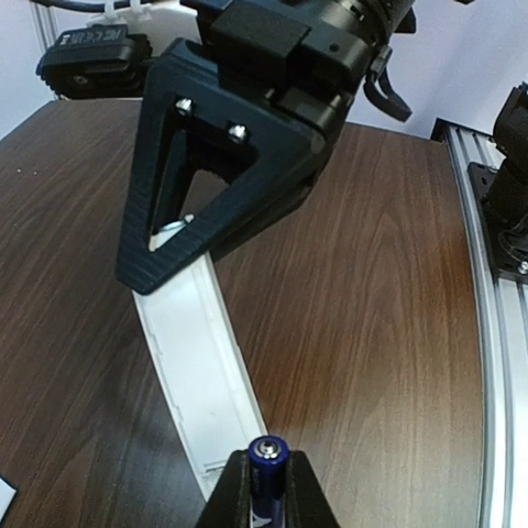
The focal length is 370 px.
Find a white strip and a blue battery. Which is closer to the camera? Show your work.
White strip: pixel (194, 349), depth ≈ 12.5 cm
Blue battery: pixel (267, 451), depth ≈ 8.6 cm
Comparison: 8.6 < 12.5
Closer to the camera: blue battery
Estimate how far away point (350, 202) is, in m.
0.381
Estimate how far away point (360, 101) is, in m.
0.496
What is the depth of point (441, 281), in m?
0.315
